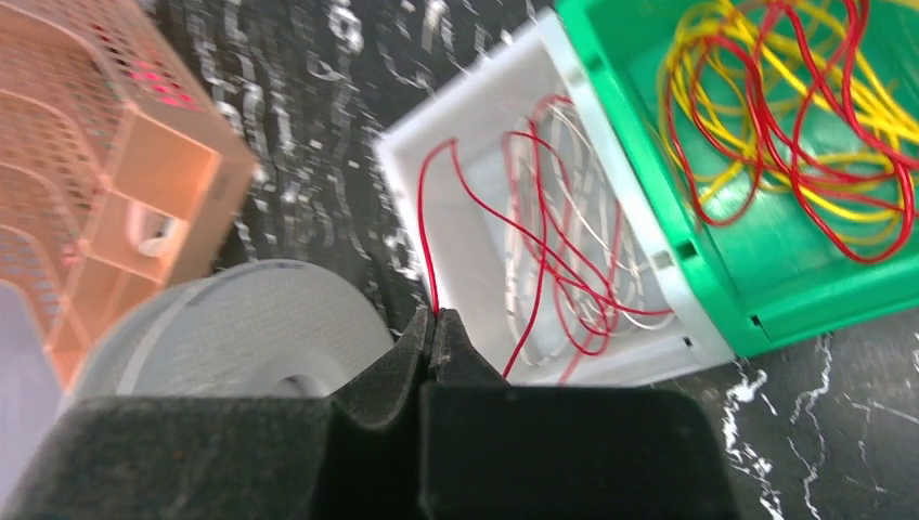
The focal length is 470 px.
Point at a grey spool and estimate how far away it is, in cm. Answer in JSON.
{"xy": [269, 329], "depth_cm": 27.5}
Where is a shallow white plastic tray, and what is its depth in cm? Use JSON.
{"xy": [531, 67], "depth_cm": 23.3}
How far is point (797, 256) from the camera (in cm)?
22.7
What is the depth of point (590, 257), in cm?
28.1
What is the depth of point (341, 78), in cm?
38.5
